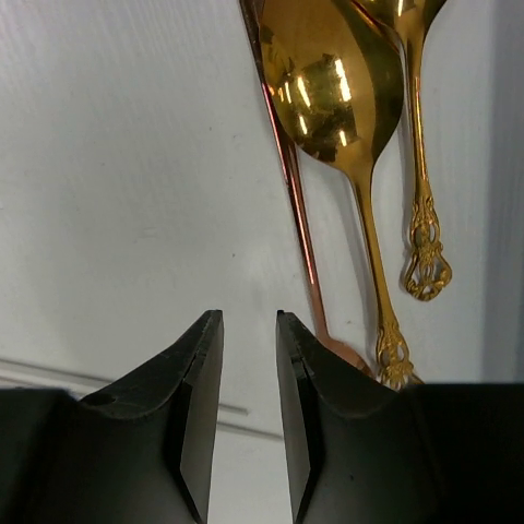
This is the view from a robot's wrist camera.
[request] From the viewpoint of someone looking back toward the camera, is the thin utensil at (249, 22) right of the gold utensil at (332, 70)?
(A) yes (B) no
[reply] (A)
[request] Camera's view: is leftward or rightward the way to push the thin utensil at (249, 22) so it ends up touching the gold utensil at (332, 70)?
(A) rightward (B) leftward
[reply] (A)
